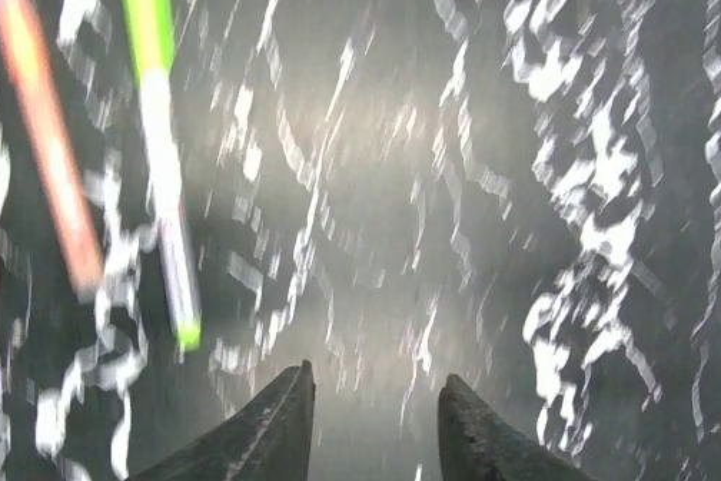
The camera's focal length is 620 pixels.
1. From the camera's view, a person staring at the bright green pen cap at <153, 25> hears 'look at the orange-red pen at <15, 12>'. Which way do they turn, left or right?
Left
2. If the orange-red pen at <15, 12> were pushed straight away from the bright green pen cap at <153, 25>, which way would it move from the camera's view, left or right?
Left
